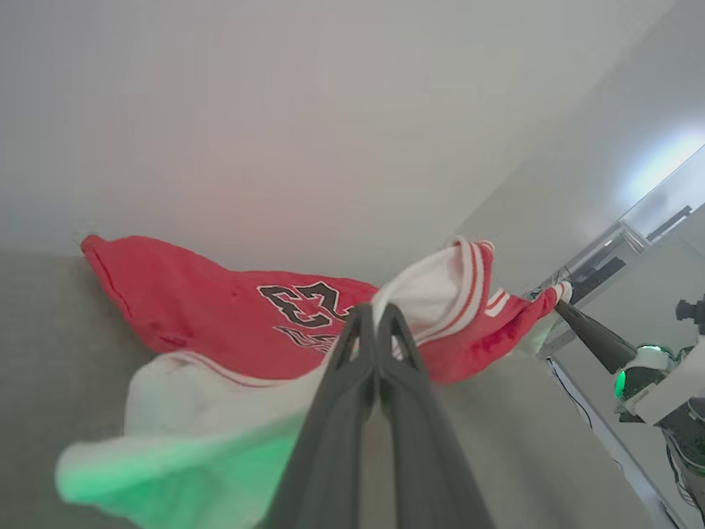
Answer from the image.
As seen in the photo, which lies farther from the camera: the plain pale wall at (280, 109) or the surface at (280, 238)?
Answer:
surface at (280, 238)
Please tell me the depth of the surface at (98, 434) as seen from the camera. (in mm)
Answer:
191
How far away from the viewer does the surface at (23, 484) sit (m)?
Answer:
0.157
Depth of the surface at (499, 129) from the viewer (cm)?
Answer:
52.9
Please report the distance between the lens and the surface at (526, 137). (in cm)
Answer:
56.4
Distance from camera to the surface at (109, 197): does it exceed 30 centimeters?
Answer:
yep
